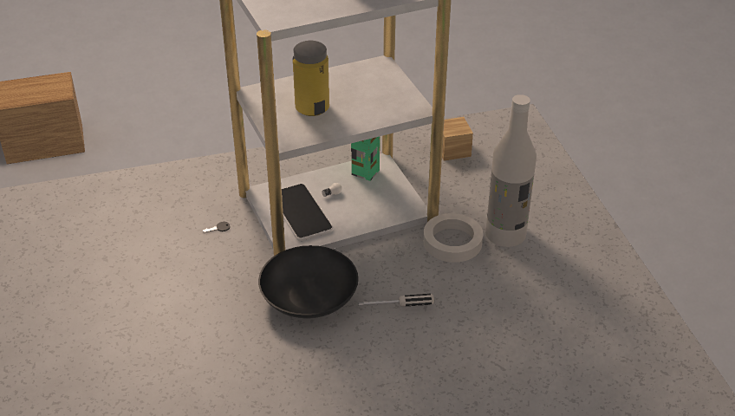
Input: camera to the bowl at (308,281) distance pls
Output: 185 centimetres.
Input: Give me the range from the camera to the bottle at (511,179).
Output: 182 centimetres.
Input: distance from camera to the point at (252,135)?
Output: 348 centimetres.
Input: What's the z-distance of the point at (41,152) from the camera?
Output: 336 centimetres.
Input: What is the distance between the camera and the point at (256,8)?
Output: 164 centimetres.
